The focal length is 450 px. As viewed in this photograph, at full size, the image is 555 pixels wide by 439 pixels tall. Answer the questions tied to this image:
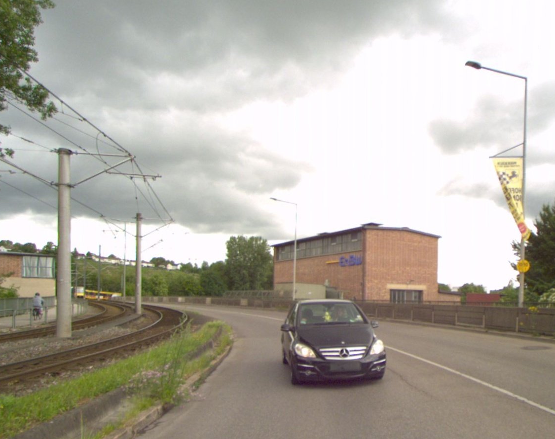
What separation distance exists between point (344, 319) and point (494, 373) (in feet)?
11.2

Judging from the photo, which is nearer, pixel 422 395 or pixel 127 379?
pixel 422 395

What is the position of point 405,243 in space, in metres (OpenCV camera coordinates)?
(14.78, 2.62, 49.18)

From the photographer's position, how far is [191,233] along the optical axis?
3377 cm

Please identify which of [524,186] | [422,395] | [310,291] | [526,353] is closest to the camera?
[422,395]

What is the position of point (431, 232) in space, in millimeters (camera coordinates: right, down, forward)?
(18348, 1411, 50777)

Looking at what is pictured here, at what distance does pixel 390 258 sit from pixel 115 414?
44.4m

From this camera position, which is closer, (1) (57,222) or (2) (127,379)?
(2) (127,379)

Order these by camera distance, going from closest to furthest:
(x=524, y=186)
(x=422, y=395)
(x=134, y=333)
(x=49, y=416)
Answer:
(x=49, y=416) → (x=422, y=395) → (x=524, y=186) → (x=134, y=333)

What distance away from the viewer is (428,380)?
26.6 feet

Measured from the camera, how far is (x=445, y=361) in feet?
33.6

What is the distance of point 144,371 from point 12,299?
27436mm

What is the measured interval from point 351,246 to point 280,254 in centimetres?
1860

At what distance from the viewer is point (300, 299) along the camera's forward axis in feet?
140

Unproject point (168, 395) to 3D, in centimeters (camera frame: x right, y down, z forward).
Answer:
(-151, 254, 653)

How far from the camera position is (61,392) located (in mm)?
7389

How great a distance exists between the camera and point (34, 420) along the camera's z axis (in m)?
5.52

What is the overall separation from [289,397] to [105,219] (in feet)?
90.7

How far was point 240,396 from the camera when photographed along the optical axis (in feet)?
25.9

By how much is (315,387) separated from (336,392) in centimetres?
59

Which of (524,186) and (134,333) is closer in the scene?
(524,186)

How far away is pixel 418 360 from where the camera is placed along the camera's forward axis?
10713 mm

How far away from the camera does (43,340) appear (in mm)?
17513
